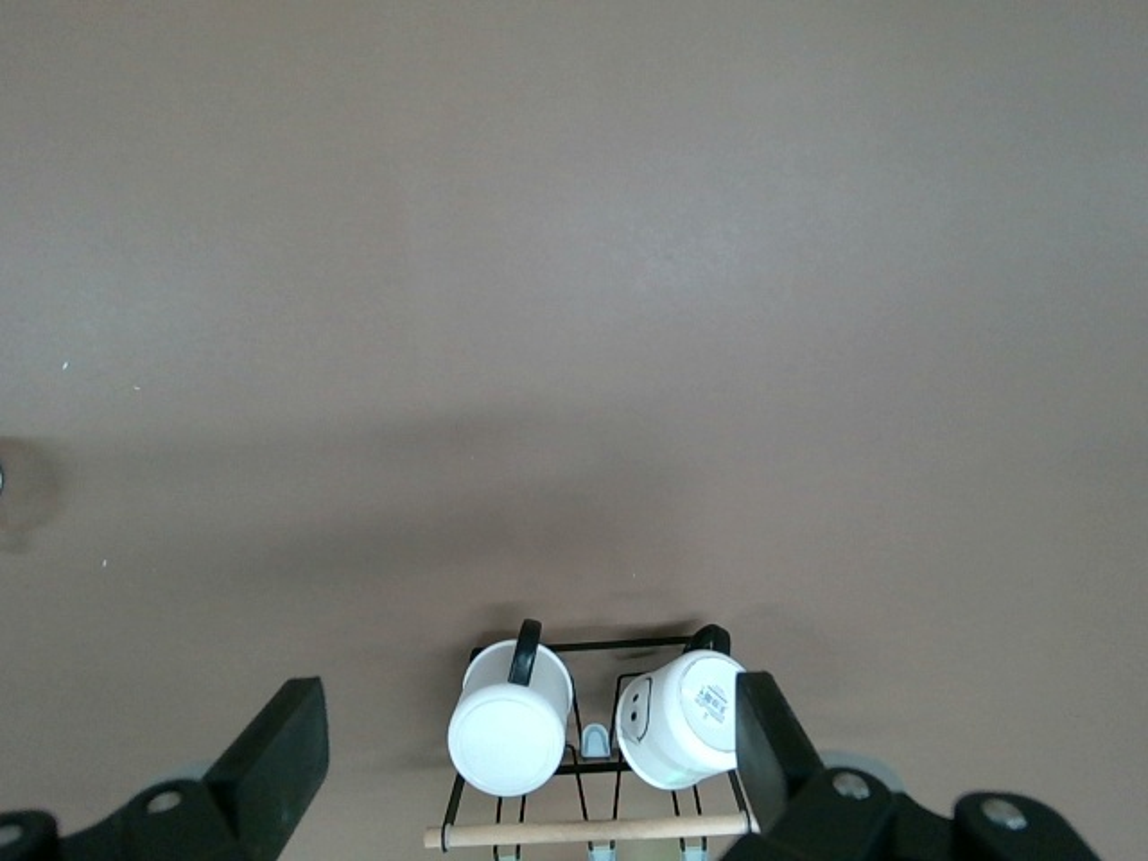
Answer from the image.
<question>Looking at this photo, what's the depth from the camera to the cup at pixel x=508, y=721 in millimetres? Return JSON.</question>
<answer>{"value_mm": 479}</answer>
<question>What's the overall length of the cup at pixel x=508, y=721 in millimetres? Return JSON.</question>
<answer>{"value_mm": 123}</answer>
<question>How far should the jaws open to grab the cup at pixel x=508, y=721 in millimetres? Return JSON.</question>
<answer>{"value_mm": 77}</answer>
